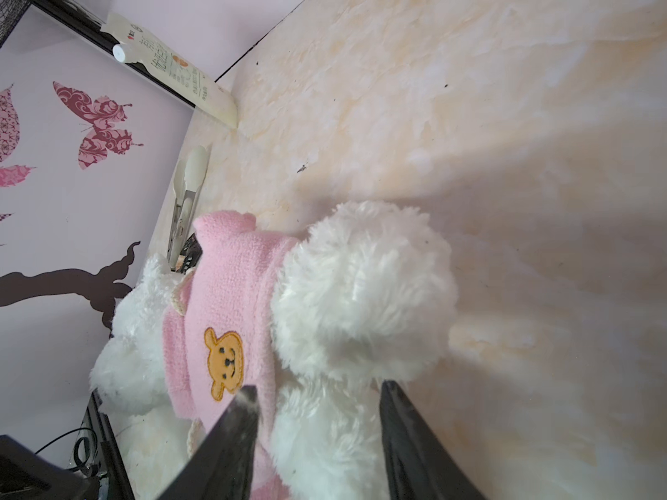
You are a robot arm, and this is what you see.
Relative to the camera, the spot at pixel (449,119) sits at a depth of 201mm.
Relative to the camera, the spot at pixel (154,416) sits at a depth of 387mm.
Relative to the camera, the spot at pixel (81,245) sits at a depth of 610mm.
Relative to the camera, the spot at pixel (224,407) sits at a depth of 164mm.
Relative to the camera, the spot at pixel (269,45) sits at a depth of 468mm.
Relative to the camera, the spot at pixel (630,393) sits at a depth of 119mm.
